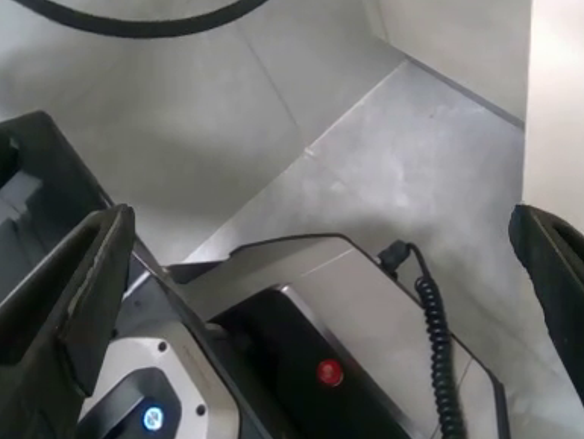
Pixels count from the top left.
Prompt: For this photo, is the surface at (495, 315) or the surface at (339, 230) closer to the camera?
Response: Checking the surface at (495, 315) against the surface at (339, 230), the one with less depth is the surface at (495, 315).

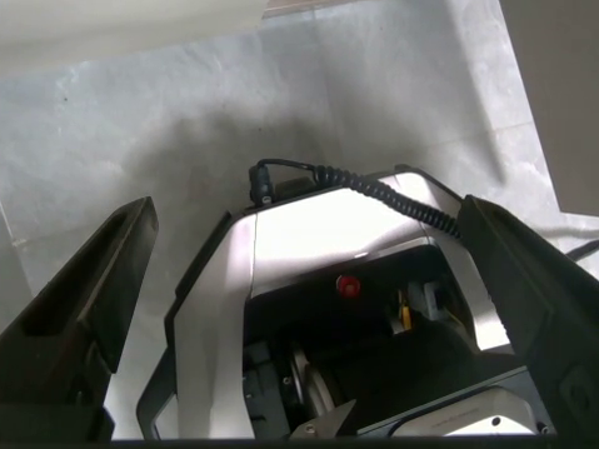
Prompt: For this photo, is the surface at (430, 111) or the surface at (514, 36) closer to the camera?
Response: Checking the surface at (430, 111) against the surface at (514, 36), the one with less depth is the surface at (514, 36).

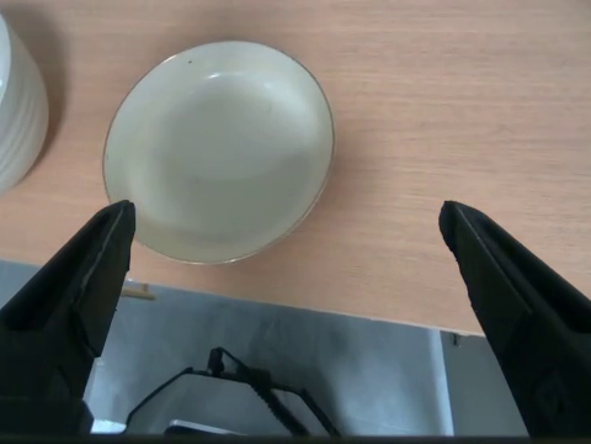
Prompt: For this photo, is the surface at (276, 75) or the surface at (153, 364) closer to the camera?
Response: Checking the surface at (276, 75) against the surface at (153, 364), the one with less depth is the surface at (276, 75).

